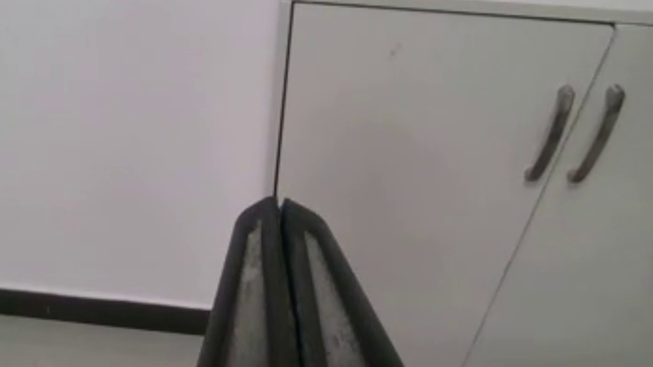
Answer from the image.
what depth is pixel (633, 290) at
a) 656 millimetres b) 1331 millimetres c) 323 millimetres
a)
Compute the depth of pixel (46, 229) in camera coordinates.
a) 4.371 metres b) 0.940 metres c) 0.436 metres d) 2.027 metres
b)
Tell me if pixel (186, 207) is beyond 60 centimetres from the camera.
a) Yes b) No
a)
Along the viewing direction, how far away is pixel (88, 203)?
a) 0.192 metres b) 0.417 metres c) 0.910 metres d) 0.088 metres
c)
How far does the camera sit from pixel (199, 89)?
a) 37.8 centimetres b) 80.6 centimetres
b)
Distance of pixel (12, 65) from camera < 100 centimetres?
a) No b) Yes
b)
